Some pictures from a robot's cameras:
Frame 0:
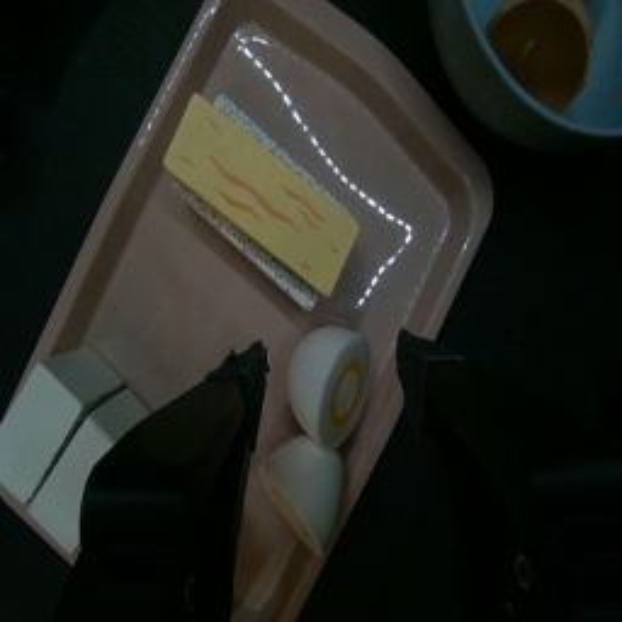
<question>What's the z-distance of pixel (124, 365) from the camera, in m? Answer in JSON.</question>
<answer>{"value_m": 0.170}</answer>
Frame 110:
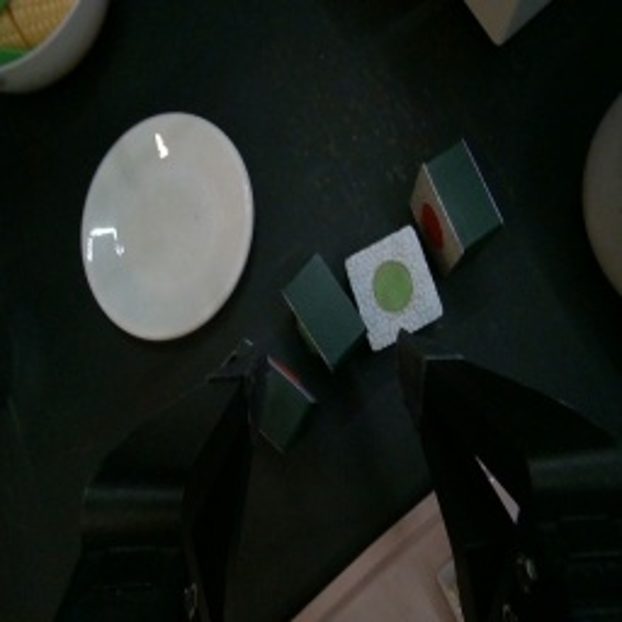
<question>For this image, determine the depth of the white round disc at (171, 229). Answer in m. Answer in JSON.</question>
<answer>{"value_m": 0.212}</answer>
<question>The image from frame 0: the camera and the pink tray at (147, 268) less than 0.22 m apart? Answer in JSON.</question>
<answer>{"value": true}</answer>
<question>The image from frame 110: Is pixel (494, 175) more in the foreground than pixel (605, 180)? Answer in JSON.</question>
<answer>{"value": false}</answer>
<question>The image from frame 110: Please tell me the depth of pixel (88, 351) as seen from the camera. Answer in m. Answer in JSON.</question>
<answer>{"value_m": 0.210}</answer>
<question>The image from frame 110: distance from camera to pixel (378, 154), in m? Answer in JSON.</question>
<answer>{"value_m": 0.216}</answer>
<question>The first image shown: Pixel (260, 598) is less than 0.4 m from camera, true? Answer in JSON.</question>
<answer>{"value": true}</answer>
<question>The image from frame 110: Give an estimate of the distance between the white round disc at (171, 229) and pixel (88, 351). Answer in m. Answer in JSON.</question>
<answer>{"value_m": 0.068}</answer>
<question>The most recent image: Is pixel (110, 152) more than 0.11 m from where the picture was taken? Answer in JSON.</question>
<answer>{"value": true}</answer>
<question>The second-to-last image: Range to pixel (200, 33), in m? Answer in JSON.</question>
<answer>{"value_m": 0.165}</answer>
